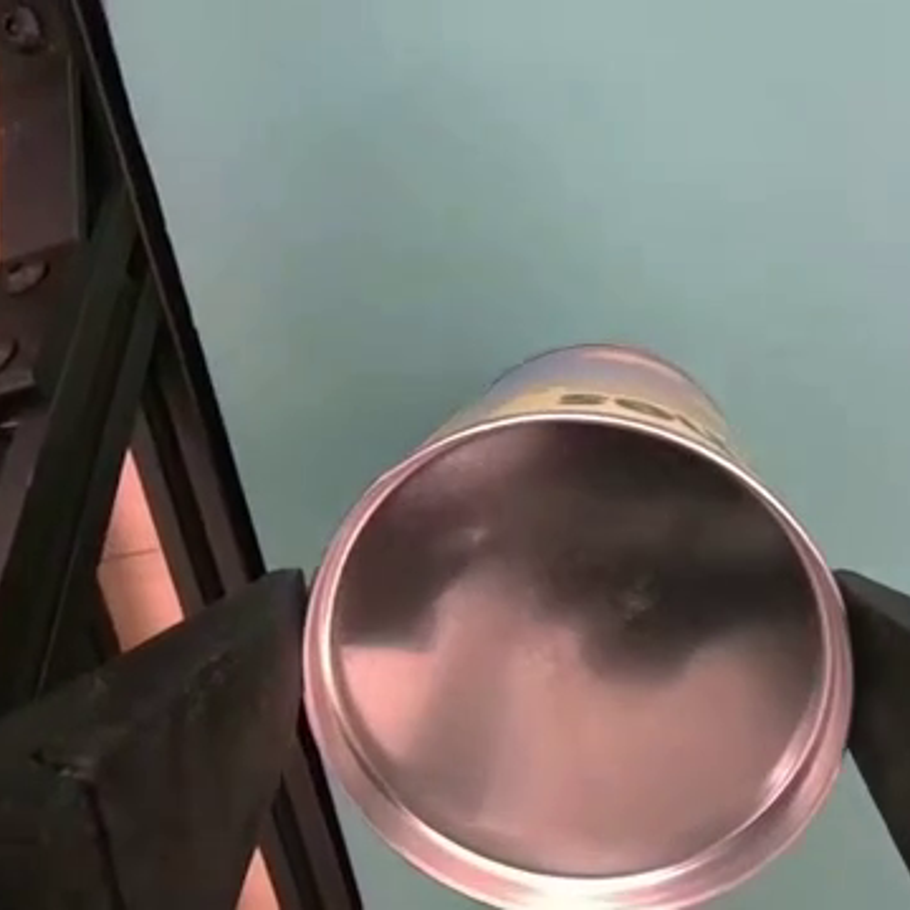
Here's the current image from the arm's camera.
Query: Scanning this photo from top to bottom, which of the tin can located at (x=572, y=663) or the black frame rail located at (x=56, y=380) do you reach last? Format: JSON
Result: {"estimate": "the tin can"}
Query: Reading the photo row by row from the bottom, which of the black frame rail located at (x=56, y=380) or the tin can located at (x=572, y=663) would you reach first? Format: JSON
Result: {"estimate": "the tin can"}
Query: To start with the rightmost of the two items in the image, which should the arm pick up, the tin can located at (x=572, y=663) or the black frame rail located at (x=56, y=380)? Format: JSON
Result: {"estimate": "the tin can"}
